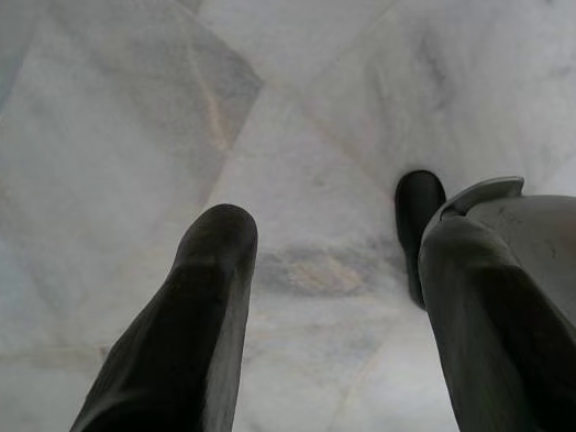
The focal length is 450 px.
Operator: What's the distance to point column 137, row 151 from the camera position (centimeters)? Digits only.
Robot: 65.3
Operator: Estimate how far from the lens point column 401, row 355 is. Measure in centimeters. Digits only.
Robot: 64.3
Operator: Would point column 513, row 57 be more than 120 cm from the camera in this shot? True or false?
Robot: False.
